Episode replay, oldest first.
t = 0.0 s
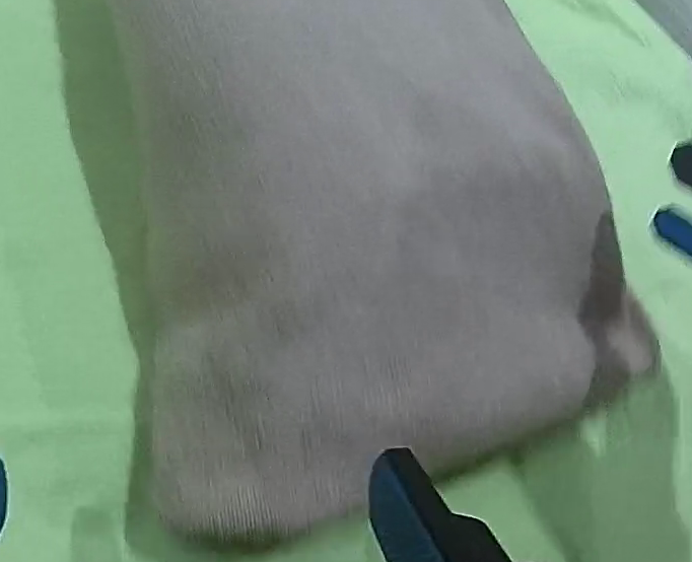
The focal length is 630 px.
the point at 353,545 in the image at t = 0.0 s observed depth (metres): 0.18
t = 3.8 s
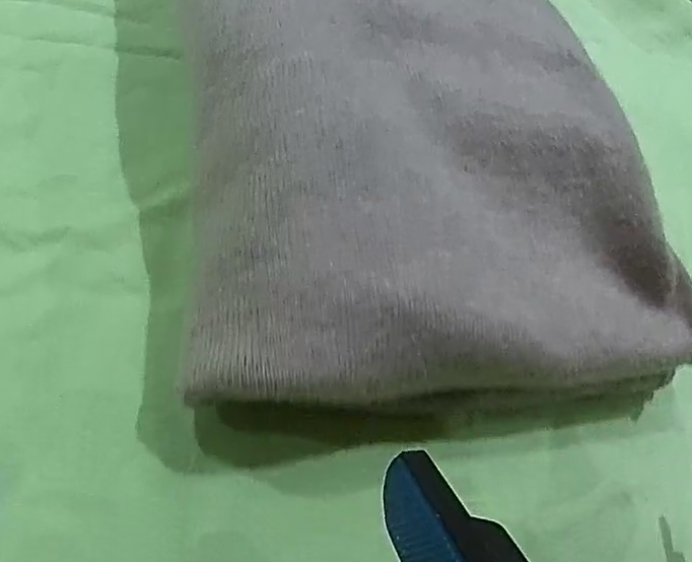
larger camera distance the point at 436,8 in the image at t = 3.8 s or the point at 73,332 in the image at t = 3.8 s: point at 436,8 in the image at t = 3.8 s
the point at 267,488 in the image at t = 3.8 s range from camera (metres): 0.20
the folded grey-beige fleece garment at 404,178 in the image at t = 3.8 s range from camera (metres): 0.21
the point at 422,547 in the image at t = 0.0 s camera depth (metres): 0.09
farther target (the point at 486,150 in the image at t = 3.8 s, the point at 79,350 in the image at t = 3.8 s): point at 486,150 in the image at t = 3.8 s
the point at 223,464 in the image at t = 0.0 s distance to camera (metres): 0.15
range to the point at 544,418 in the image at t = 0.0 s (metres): 0.24
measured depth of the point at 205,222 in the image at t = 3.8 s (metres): 0.20
